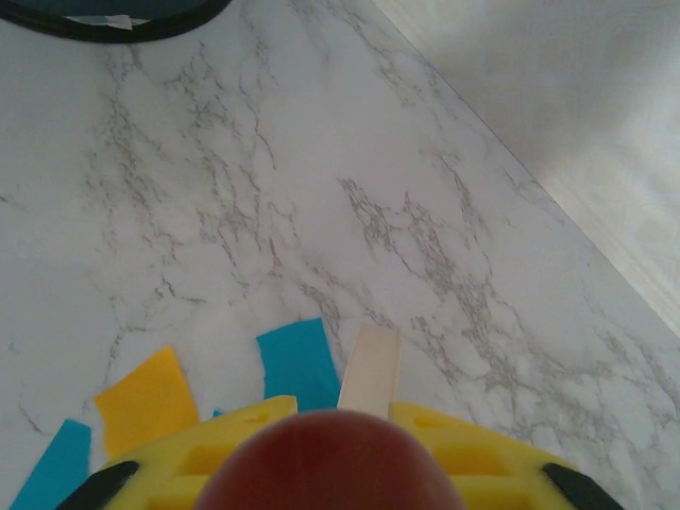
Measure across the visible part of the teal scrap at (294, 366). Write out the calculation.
True size ≈ 4.4 cm
Endpoints: (263, 371), (333, 361)
Apparent size = sqrt((333 - 263)^2 + (371 - 361)^2) = 71 px
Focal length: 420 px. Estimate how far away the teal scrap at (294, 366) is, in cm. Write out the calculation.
Depth = focal length * true size / apparent size = 420 * 4.4 / 71 = 26.0 cm
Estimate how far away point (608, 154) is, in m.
0.332
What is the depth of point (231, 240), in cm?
27.4
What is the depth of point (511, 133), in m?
0.382
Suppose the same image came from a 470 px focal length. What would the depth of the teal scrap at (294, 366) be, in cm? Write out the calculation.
Depth = focal length * true size / apparent size = 470 * 4.4 / 71 = 29.1 cm
